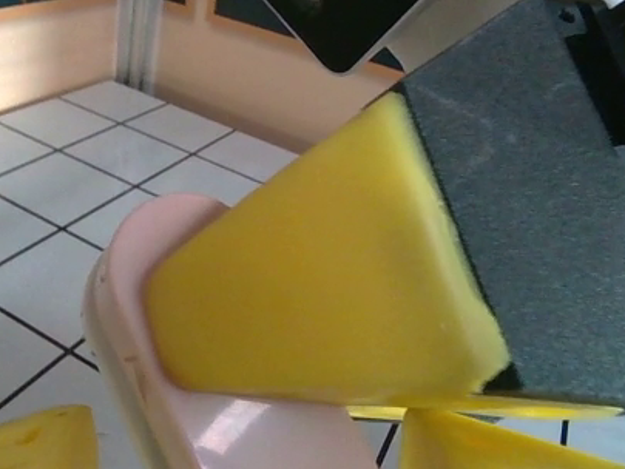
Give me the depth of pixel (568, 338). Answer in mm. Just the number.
71
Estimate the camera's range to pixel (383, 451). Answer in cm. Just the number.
38.2
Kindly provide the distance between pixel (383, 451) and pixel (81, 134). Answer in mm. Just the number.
451
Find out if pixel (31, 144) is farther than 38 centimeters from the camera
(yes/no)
Yes
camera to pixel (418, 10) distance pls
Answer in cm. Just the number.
13.7
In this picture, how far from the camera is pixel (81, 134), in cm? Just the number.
63.0
